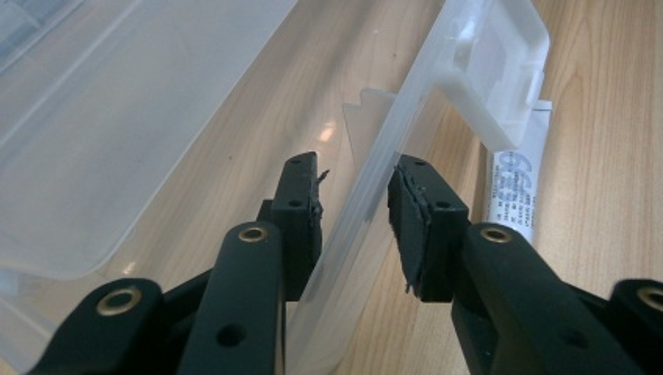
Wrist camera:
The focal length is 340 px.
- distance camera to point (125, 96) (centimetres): 25
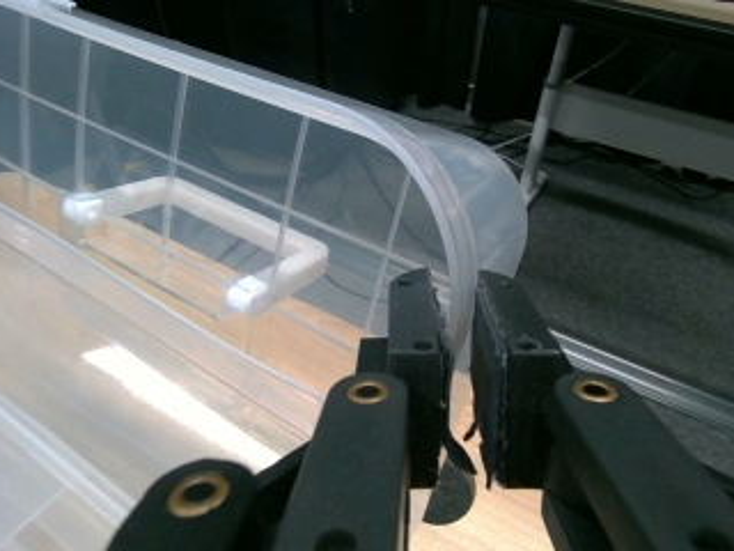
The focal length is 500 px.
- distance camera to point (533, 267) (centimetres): 139
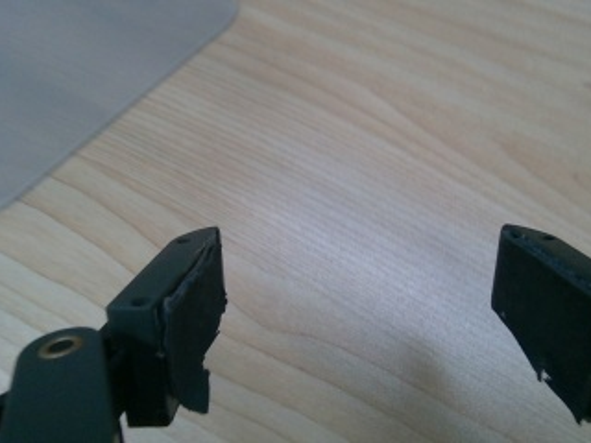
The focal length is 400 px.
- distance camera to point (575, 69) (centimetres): 18
